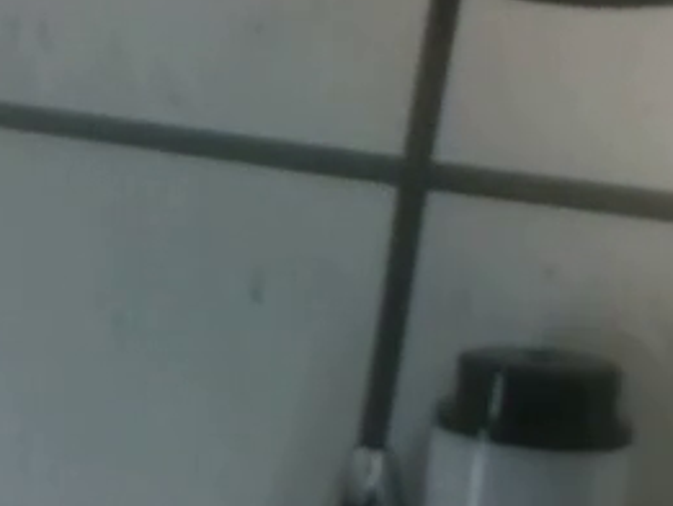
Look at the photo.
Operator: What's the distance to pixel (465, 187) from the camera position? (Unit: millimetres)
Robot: about 137 mm
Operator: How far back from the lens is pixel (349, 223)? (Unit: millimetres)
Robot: about 139 mm
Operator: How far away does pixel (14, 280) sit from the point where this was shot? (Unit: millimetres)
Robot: about 147 mm
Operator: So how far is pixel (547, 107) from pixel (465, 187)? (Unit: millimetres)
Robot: about 9 mm
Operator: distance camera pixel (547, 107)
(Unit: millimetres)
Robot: about 135 mm
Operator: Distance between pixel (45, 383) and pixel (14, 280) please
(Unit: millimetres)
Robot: about 10 mm
